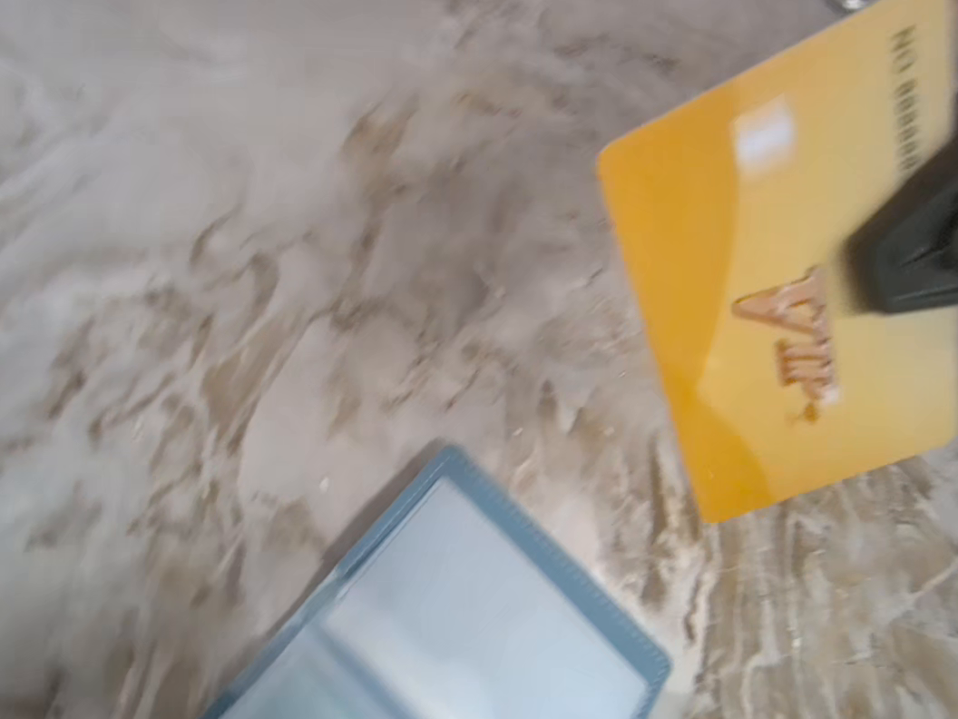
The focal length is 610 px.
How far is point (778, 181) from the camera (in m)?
0.106
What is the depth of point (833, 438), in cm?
13.1
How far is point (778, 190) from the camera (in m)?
0.106
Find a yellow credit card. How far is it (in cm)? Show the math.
Pixel: (776, 281)
Endpoints: (768, 59), (890, 463)
Apparent size = √((890 - 768)² + (463 - 59)²) = 422 px
Real size ≈ 8.3 cm
Depth = focal length · real size / apparent size = 610 · 8.3 / 422 = 12.0 cm
